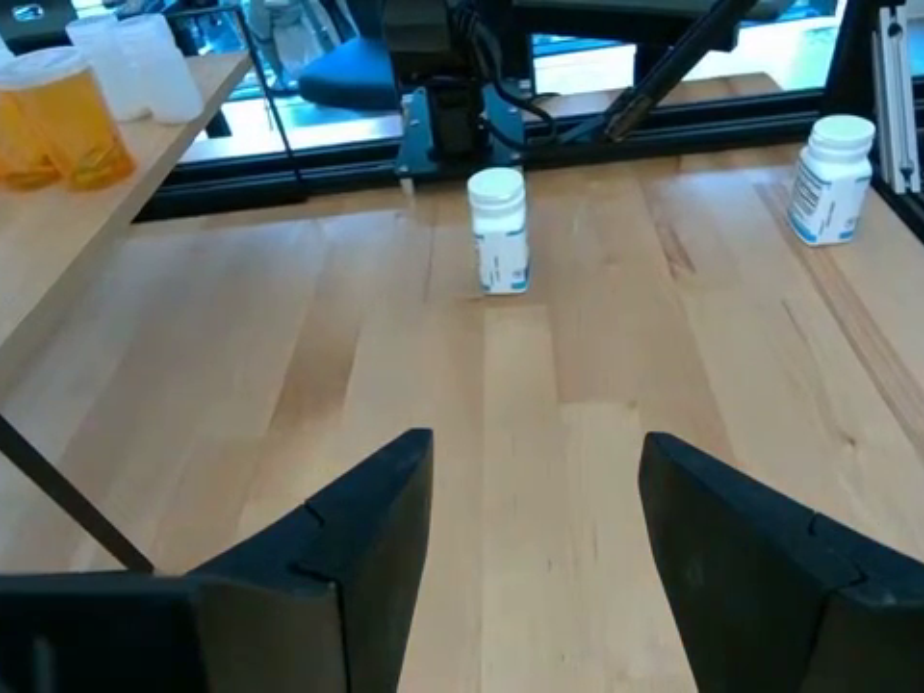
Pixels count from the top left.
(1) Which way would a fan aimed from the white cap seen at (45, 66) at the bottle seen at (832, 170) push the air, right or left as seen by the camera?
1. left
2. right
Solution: 2
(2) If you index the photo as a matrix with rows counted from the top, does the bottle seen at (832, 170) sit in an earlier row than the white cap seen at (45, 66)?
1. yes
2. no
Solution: 2
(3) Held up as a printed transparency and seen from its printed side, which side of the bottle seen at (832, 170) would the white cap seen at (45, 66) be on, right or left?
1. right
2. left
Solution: 2
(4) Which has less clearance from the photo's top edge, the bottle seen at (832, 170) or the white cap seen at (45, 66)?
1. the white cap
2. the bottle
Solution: 1
